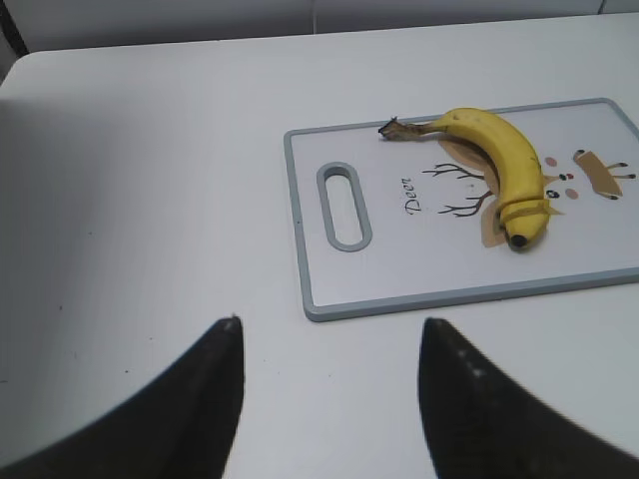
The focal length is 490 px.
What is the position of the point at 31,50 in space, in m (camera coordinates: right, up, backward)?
(-0.412, 0.245, -0.697)

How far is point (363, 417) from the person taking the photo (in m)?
0.336

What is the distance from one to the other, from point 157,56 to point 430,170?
0.386 m

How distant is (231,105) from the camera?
0.563 meters

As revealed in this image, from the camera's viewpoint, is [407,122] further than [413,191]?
Yes

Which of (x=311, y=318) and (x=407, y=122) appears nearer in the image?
(x=311, y=318)

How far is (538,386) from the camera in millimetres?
349

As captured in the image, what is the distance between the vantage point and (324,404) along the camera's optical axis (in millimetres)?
342

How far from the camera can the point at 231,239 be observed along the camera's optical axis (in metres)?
0.436

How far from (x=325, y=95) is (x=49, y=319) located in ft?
1.191

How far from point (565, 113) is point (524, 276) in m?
0.230

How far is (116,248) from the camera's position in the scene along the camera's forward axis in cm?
43.2

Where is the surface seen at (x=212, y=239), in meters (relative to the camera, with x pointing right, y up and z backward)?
(-0.099, -0.013, -0.437)

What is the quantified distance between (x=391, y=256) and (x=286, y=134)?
0.189 m

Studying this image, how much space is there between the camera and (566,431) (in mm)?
73

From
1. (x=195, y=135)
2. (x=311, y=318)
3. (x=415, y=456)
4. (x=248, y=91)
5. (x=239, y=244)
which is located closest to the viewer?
(x=415, y=456)

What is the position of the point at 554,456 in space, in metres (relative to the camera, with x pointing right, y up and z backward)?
(0.031, -0.031, -0.065)

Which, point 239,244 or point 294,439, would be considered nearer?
point 294,439

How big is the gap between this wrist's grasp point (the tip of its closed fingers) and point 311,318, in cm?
26.8

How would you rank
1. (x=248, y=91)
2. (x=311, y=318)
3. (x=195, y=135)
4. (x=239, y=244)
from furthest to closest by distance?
1. (x=248, y=91)
2. (x=195, y=135)
3. (x=239, y=244)
4. (x=311, y=318)

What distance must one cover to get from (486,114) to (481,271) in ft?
0.551

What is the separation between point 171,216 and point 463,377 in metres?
0.404

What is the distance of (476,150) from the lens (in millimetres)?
495

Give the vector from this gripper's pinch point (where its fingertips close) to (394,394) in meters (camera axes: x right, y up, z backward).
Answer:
(0.048, -0.088, -0.226)

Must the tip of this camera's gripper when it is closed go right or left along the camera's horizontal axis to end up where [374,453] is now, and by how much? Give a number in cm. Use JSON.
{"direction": "right", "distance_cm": 3.1}

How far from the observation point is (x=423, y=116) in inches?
21.35

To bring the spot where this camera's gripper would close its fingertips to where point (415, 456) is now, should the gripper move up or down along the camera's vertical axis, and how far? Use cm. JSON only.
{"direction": "down", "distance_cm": 11.8}
